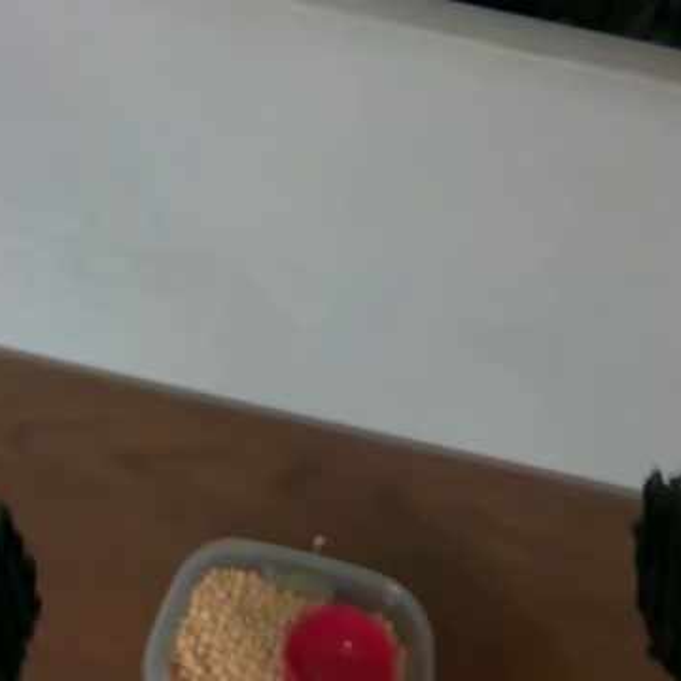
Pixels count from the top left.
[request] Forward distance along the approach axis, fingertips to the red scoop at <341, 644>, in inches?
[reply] 7.4 inches.
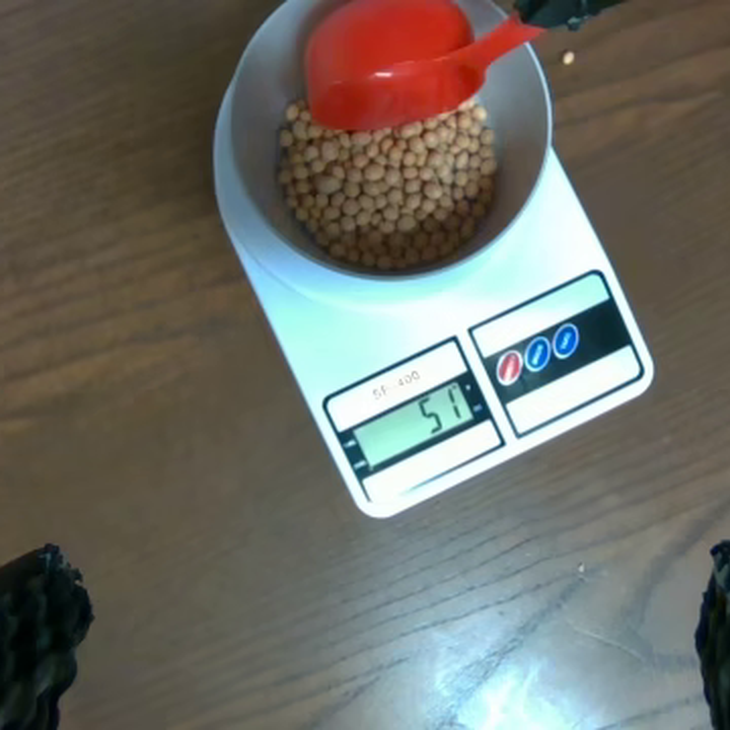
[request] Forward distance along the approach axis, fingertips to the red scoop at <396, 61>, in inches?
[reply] 6.4 inches.
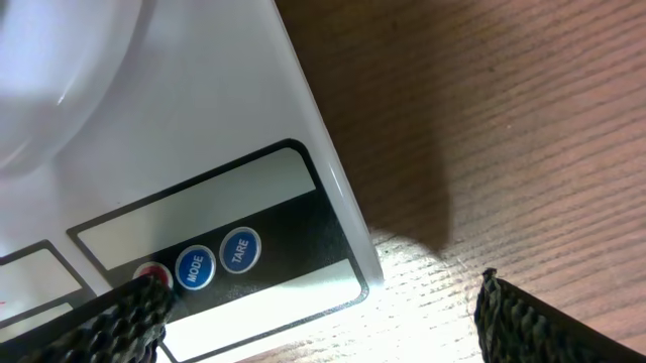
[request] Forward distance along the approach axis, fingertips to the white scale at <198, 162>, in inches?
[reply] 0.2 inches.
